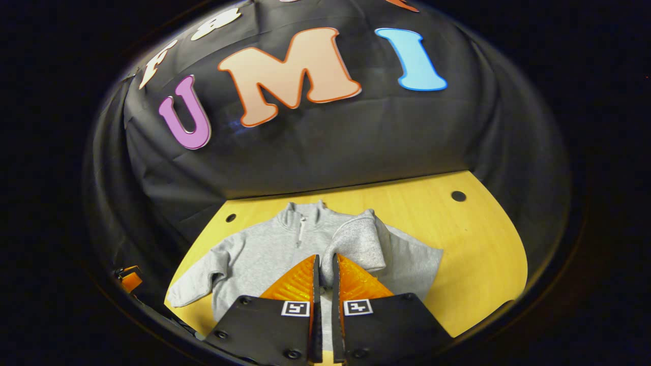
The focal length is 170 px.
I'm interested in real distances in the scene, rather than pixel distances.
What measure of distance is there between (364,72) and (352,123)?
0.614 ft

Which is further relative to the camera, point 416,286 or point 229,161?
point 229,161

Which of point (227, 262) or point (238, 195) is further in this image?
point (238, 195)

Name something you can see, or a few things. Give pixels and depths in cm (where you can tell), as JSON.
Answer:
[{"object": "grey garment", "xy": [264, 254], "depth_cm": 40.4}, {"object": "yellow table", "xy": [478, 254]}]

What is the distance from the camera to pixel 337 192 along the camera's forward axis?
1.921 ft

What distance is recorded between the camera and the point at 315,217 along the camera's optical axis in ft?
1.570

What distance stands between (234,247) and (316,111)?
0.540 m

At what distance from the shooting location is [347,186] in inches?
22.74

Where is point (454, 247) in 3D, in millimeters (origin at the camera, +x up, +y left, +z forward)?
(-157, -296, 265)

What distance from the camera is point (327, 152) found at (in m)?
0.489

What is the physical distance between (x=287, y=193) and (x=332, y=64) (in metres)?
0.557

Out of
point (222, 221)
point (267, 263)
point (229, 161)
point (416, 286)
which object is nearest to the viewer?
point (416, 286)

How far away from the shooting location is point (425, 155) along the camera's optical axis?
0.462m

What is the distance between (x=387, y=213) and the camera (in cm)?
43.8

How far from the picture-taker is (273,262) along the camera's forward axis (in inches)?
14.66

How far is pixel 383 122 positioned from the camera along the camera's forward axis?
0.422 metres

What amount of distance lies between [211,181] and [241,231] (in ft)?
0.950

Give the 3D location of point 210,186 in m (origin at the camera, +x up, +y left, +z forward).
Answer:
(0.007, 0.510, 0.594)
